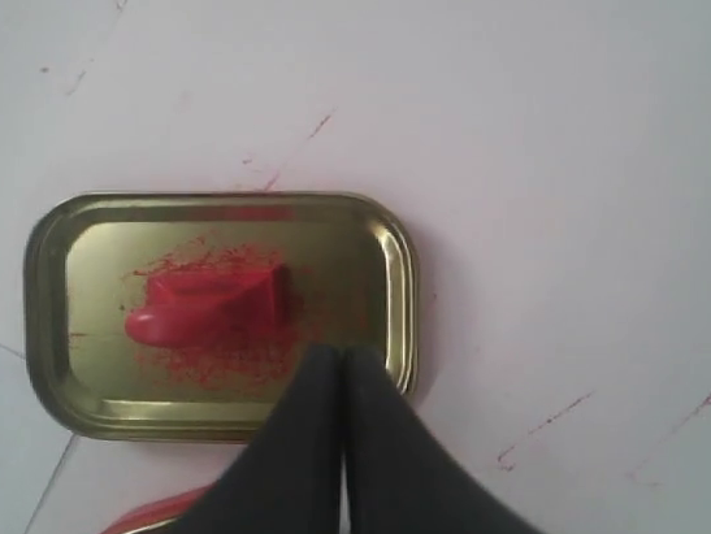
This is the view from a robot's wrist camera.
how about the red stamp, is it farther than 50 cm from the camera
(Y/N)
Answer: N
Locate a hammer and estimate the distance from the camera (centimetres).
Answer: I don't see a hammer.
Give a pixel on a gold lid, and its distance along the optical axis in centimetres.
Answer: <358, 248>, 22 cm
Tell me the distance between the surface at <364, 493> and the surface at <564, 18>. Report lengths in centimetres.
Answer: 19 cm
